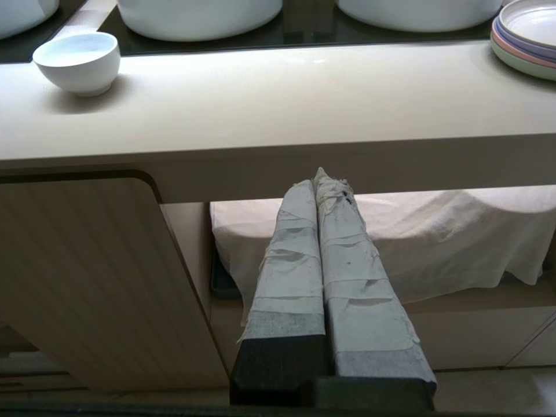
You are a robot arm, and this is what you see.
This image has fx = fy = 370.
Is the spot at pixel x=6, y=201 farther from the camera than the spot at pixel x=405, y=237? nope
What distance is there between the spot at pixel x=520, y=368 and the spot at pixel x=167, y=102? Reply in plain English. As the crow flies, the spot at pixel x=520, y=368 to the spot at pixel x=167, y=102 is 1.228 m.
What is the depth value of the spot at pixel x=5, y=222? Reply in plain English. The z-distance from the camera to the spot at pixel x=5, y=222 is 0.537 m.
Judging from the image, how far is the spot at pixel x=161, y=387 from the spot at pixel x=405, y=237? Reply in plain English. Measured in 3D, the distance from the spot at pixel x=161, y=387 to the spot at pixel x=405, y=237 is 0.803 m.
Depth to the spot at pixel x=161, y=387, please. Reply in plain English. The distance from the camera to the spot at pixel x=161, y=387 comes out to 1.052 m.
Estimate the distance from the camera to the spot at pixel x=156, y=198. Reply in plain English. The distance between the lens and the spot at pixel x=156, y=198 is 0.508 m.
